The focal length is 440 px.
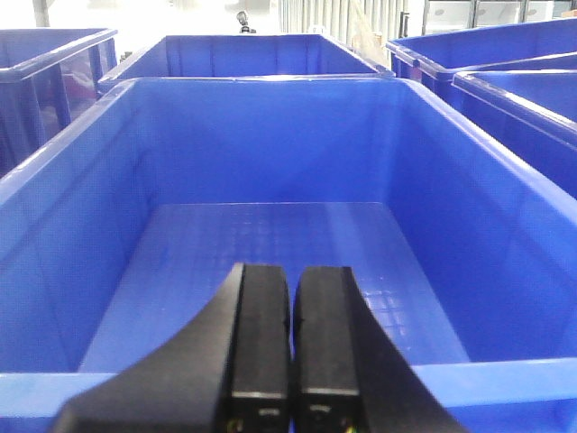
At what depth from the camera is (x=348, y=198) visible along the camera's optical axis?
0.565m

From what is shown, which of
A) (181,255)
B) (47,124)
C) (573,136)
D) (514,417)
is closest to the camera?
(514,417)

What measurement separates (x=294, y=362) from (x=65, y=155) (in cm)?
28.1

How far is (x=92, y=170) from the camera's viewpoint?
0.361 m

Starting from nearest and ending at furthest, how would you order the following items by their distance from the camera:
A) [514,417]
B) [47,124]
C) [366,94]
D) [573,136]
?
[514,417]
[573,136]
[366,94]
[47,124]

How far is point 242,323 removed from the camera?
9.2 cm

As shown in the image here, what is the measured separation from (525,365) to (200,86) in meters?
0.428

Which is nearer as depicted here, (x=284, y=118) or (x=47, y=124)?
(x=284, y=118)

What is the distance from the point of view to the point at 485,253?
0.315m

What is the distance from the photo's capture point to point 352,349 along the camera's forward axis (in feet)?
0.273

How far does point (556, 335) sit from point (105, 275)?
334mm

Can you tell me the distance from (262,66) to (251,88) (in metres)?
0.407

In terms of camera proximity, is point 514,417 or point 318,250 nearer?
point 514,417

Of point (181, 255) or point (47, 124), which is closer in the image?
point (181, 255)

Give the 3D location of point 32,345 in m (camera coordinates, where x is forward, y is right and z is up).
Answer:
(0.264, -0.144, -0.087)

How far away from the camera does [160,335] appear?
363 mm

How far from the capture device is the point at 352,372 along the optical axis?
7.7 cm

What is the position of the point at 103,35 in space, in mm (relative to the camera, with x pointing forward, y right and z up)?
(824, -321, 296)

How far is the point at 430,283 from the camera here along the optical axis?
417mm

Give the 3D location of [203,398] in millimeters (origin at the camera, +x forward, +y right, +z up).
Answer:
(64, -11, -29)

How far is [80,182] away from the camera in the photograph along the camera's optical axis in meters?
0.338

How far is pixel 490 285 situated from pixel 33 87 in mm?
554

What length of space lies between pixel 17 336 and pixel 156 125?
12.11 inches
